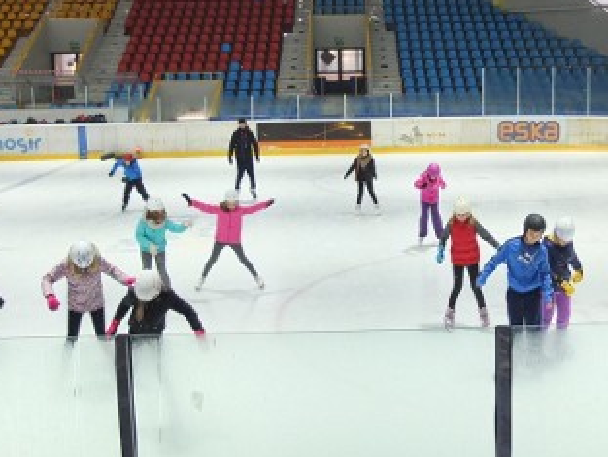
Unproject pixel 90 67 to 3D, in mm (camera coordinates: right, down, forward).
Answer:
(-7415, -5639, 35511)

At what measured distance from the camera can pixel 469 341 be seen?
395 centimetres

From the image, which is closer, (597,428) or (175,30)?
(597,428)

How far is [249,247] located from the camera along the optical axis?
45.3 feet

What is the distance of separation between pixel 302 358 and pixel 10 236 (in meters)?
12.0

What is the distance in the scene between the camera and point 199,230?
1534cm

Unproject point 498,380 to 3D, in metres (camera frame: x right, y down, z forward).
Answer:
(0.76, 0.60, 3.91)

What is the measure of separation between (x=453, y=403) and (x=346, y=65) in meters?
34.6

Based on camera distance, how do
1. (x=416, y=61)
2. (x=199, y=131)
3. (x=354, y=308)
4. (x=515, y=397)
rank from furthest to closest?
(x=416, y=61)
(x=199, y=131)
(x=354, y=308)
(x=515, y=397)

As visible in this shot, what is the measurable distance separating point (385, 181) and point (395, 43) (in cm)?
1631

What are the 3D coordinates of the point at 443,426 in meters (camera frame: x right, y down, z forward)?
(0.57, 0.81, 4.10)

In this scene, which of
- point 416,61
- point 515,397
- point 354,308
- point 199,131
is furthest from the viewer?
point 416,61

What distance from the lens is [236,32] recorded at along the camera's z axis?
118 feet

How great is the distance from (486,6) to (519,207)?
22.2 m

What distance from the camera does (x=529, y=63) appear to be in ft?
110

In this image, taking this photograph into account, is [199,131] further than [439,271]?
Yes

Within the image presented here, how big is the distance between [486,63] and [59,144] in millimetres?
14544

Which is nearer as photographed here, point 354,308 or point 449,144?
point 354,308

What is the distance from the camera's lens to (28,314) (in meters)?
10.7

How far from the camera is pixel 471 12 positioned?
36905mm

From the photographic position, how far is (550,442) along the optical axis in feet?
13.3

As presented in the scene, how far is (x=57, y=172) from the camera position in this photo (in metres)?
23.6

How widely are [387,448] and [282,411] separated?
457mm
